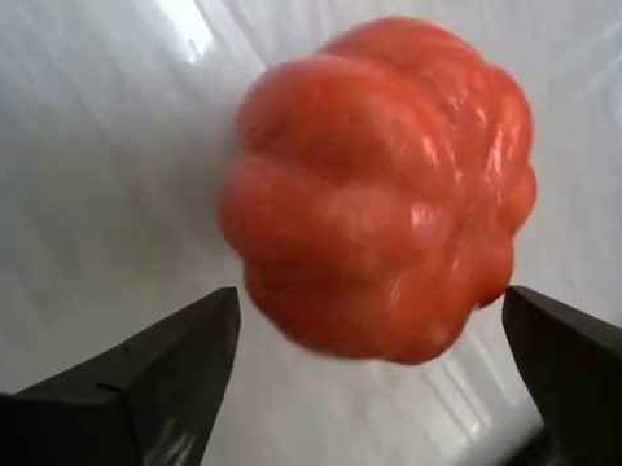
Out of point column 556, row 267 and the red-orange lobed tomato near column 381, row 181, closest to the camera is the red-orange lobed tomato near column 381, row 181.
